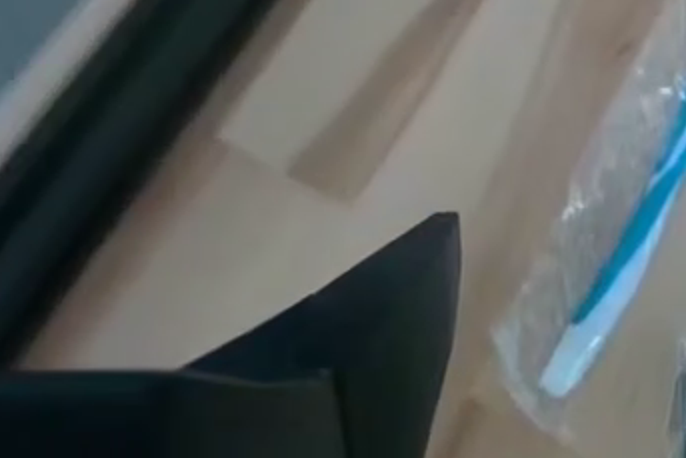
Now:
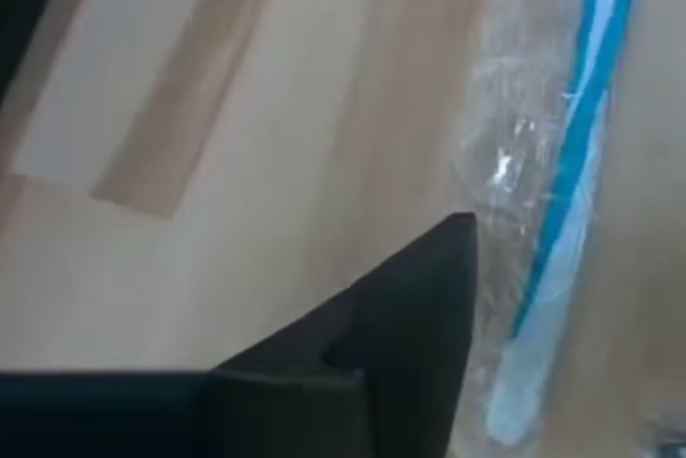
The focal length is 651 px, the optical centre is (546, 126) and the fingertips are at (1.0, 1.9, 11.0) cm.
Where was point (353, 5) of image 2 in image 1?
[516, 74]
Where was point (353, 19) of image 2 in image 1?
[514, 85]
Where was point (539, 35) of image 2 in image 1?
[645, 127]
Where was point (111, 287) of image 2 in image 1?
[291, 248]
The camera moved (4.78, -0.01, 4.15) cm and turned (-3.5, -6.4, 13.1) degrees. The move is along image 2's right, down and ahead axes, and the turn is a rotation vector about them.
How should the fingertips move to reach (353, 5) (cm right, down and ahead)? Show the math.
Match in image 1: (516, 74)
Lens distortion: small
Without the rotation = (516, 74) rotated by (3.5, 6.4, -13.1) degrees = (573, 34)
Parallax in x = 573 − 353 = 220 px
Pixels from centre = 573 − 546 = 27 px
Depth = (focal length × move right − pixels from centre × move ahead) / parallax = (651 × 4.78 − 27 × 4.15) / 220 = (3111.78 − 112.05) / 220 = 2999.73 / 220 = 13.6 cm
Right of the camera = (x − centre x) × depth / focal length = (353 − 546) × 13.6 / 651 = -4.0 cm
Down from the camera = (y − centre y) × depth / focal length = (5 − 126) × 13.6 / 651 = -2.5 cm
From the fingertips = (right, down, depth) − fingertips = (-4.0, -2.5, 13.6) − (1.0, 1.9, 11.0) = (-5.0, -4.4, 2.6) cm
Between the fingers? no
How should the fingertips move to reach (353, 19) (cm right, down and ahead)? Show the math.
Match in image 1: (514, 85)
Lens distortion: small
Without the rotation = (514, 85) rotated by (3.5, 6.4, -13.1) degrees = (573, 45)
Parallax in x = 573 − 353 = 220 px
Pixels from centre = 573 − 546 = 27 px
Depth = (focal length × move right − pixels from centre × move ahead) / parallax = (651 × 4.78 − 27 × 4.15) / 220 = (3111.78 − 112.05) / 220 = 2999.73 / 220 = 13.6 cm
Right of the camera = (x − centre x) × depth / focal length = (353 − 546) × 13.6 / 651 = -4.0 cm
Down from the camera = (y − centre y) × depth / focal length = (19 − 126) × 13.6 / 651 = -2.2 cm
From the fingertips = (right, down, depth) − fingertips = (-4.0, -2.2, 13.6) − (1.0, 1.9, 11.0) = (-5.0, -4.1, 2.6) cm
Between the fingers? no
